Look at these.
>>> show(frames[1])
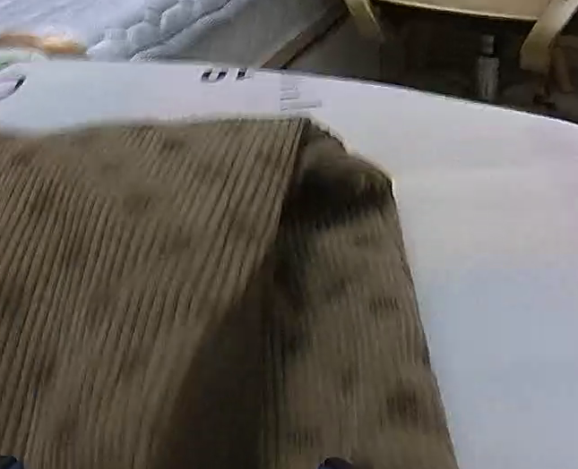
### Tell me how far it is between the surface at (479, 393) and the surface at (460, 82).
120 cm

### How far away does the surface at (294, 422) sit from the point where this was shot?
Maybe 15 cm.

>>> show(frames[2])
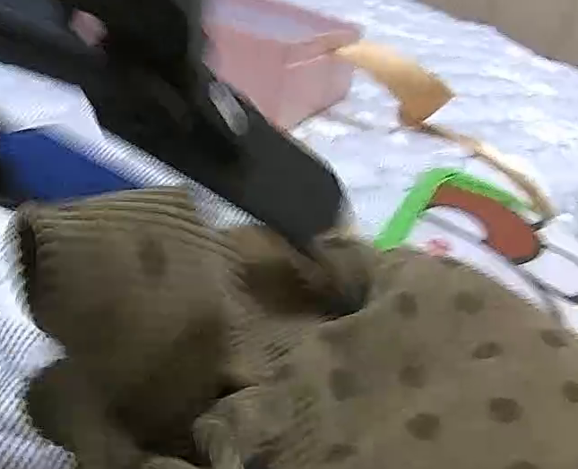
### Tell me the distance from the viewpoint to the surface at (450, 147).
It's roughly 50 cm from the lens.

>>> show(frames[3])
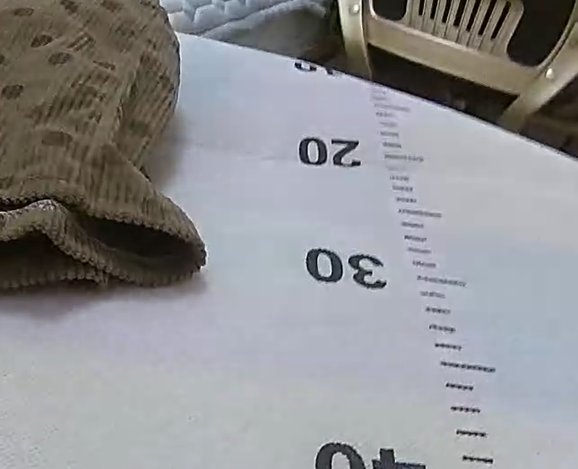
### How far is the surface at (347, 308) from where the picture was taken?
It's roughly 22 cm from the lens.

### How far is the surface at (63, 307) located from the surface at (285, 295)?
Just about 7 cm.

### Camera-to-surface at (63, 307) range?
About 20 cm.

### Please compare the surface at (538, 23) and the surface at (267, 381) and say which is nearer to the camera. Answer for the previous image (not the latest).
Closer: the surface at (267, 381)

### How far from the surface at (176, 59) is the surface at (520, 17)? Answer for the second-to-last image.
Roughly 143 cm in a straight line.

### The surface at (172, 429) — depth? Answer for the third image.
The camera is 16 cm from the surface at (172, 429).

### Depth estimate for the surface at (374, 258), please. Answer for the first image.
The camera is 19 cm from the surface at (374, 258).

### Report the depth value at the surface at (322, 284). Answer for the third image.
It's roughly 23 cm from the lens.

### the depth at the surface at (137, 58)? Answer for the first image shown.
I'd estimate 63 cm.

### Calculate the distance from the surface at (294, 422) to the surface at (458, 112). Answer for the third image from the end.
I get 21 cm.

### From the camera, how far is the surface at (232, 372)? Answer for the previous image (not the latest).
Approximately 14 cm.

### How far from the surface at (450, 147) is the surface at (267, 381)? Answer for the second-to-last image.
Estimated: 39 cm.

